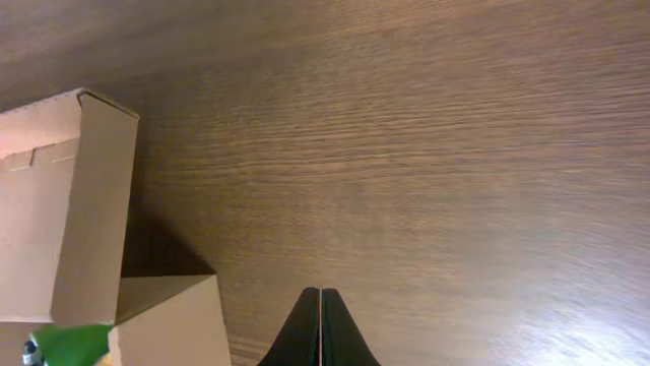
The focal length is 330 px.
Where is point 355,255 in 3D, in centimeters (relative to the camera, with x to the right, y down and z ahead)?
(2.5, 5.4, 24.2)

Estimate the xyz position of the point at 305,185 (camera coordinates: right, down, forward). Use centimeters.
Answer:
(-1.3, 0.3, 25.2)

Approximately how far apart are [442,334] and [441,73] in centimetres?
17.6

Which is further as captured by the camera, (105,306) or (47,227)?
(47,227)

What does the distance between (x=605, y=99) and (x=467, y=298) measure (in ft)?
0.473

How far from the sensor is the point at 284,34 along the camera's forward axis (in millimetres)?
248

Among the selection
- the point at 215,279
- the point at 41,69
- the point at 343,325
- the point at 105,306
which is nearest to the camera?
the point at 343,325

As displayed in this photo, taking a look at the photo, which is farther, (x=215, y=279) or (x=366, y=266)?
(x=215, y=279)

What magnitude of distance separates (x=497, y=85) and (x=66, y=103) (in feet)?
0.869

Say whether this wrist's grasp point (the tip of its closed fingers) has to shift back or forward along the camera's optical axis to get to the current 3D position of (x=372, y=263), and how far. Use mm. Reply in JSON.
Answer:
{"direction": "forward", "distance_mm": 144}

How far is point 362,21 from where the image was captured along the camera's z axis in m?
0.228

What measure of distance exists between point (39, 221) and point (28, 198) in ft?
0.085

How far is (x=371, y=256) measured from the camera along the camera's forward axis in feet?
0.782

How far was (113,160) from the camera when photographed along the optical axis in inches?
8.05

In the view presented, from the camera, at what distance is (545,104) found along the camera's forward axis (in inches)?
7.70

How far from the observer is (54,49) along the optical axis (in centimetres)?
33.3

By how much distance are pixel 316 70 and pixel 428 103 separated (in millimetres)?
84

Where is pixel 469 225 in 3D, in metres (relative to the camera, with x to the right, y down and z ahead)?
(0.097, 0.028, 0.215)

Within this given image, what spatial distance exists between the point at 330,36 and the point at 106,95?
227mm

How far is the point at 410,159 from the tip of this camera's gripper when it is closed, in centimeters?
15.1

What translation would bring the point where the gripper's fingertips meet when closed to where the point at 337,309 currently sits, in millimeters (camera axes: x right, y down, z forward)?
(4, -5, -18)

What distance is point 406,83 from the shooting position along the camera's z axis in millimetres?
222

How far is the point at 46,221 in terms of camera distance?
0.756 ft

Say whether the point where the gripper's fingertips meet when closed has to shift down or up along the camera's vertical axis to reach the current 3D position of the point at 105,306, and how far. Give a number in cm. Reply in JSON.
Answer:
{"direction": "down", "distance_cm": 3.7}

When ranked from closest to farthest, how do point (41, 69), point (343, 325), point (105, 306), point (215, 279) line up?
point (343, 325) < point (105, 306) < point (215, 279) < point (41, 69)

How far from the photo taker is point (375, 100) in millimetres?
229

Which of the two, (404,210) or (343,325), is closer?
(343,325)
